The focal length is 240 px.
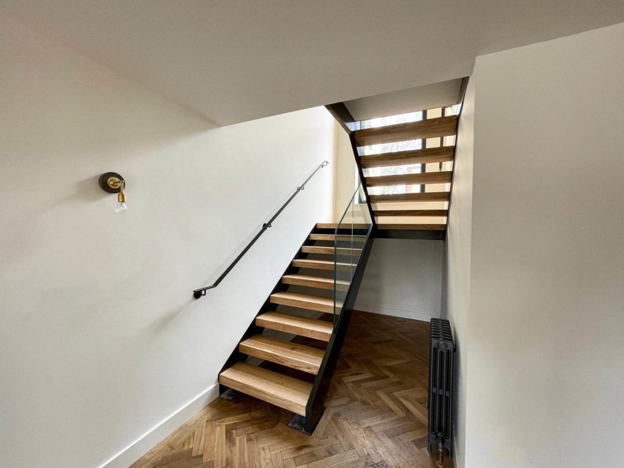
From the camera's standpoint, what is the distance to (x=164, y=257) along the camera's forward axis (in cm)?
168

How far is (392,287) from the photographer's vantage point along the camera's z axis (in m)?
4.43

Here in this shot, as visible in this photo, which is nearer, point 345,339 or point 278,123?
point 278,123

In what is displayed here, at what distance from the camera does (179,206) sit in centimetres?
177

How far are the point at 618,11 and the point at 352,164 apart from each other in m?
4.14

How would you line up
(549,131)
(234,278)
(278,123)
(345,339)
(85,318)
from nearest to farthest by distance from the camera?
(549,131), (85,318), (234,278), (278,123), (345,339)

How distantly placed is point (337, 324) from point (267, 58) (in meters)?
2.05

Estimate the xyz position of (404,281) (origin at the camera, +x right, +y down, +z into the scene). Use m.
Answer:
(1.69, 0.88, 4.34)

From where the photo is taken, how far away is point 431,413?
1621 mm

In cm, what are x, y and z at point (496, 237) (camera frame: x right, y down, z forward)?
(92, 2, 118)

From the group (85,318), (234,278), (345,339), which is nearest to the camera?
(85,318)

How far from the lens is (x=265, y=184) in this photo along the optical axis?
2.72 metres

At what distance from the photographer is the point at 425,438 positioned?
1757 mm

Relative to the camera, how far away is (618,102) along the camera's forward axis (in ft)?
3.30

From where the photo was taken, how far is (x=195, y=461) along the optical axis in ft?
5.10

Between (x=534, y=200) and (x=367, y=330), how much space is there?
122 inches

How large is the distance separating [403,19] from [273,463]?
98.7 inches

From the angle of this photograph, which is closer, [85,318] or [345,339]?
[85,318]

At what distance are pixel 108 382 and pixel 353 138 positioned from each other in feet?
8.91

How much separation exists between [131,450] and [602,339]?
2643 millimetres

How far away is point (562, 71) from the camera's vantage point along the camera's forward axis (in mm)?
1061

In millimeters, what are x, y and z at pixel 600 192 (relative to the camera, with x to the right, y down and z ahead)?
(1261, -182, 1037)

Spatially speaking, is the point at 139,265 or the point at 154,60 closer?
the point at 154,60
